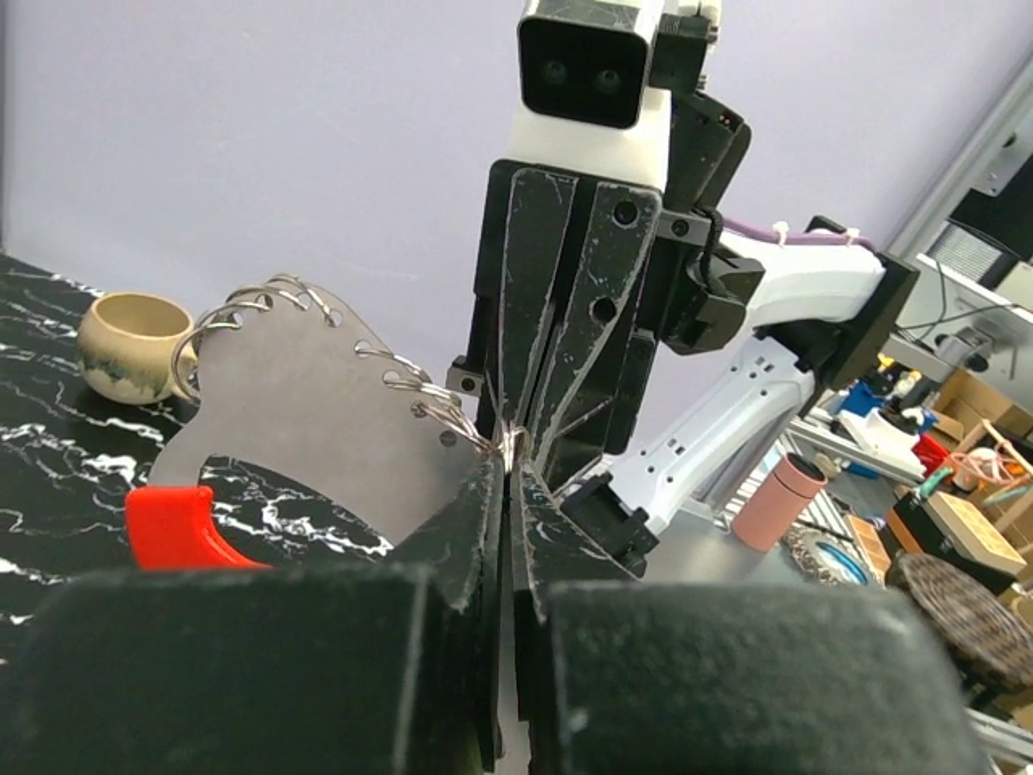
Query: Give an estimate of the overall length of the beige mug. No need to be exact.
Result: 112 millimeters
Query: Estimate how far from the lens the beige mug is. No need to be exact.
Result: 565 millimeters
